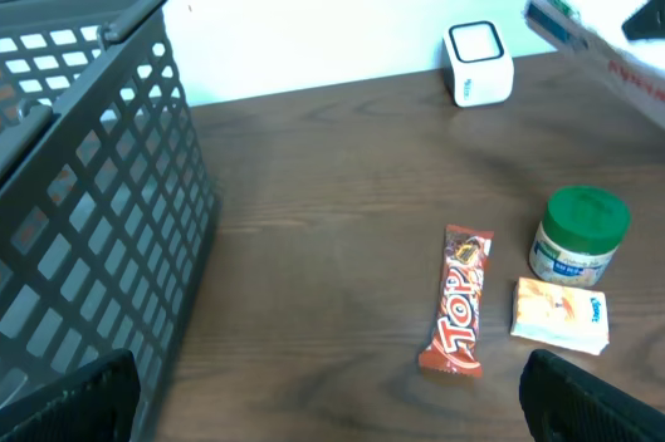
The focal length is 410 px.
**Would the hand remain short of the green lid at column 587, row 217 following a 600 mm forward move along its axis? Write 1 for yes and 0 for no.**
0

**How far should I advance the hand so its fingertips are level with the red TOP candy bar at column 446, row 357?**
Something like 204 mm.

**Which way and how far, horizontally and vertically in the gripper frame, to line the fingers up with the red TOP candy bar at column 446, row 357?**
The gripper should go 108 mm right and 193 mm down.

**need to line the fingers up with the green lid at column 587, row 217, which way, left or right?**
Hmm, right.

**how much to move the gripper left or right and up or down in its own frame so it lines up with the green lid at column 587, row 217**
To line the gripper up with the green lid at column 587, row 217 in its own frame, it should move 232 mm right and 79 mm down.

